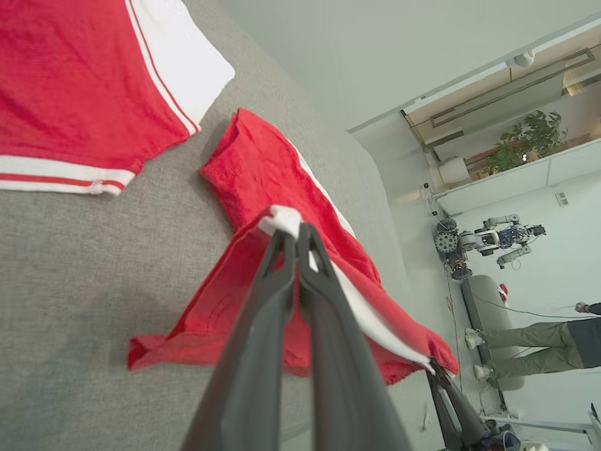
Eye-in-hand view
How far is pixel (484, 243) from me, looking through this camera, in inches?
108 inches
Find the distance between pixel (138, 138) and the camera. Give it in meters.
0.18 meters
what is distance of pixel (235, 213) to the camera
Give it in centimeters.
24 centimeters
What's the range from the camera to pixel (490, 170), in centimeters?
379 centimeters
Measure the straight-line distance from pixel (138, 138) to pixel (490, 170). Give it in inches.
172 inches
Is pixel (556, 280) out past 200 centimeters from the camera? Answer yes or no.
Yes
